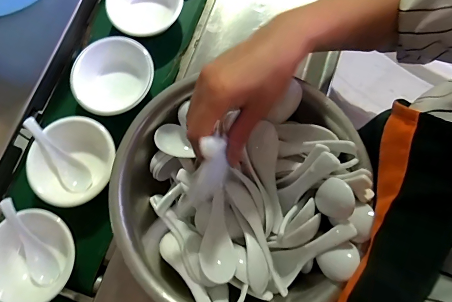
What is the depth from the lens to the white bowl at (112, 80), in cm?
46.7
